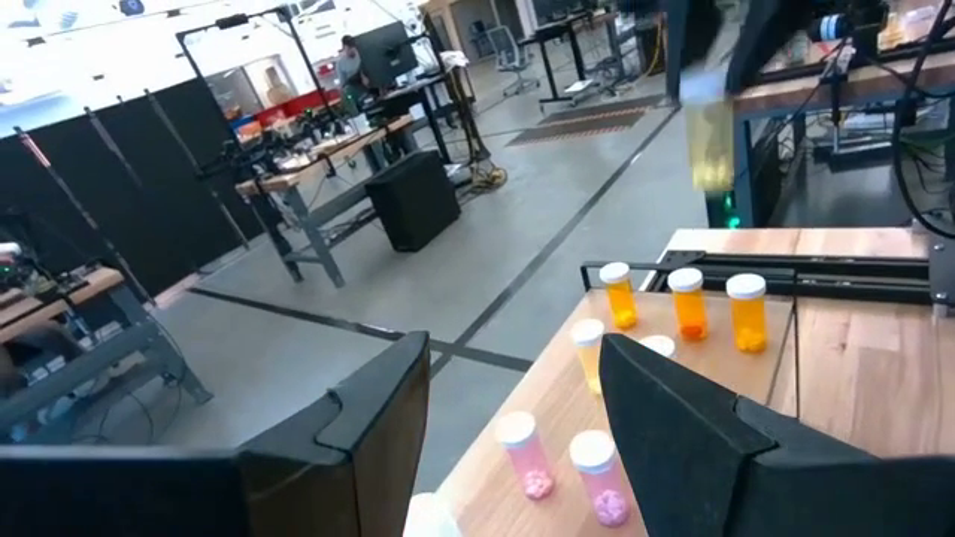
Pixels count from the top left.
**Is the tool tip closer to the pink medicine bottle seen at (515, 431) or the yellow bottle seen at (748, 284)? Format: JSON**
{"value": "pink medicine bottle"}

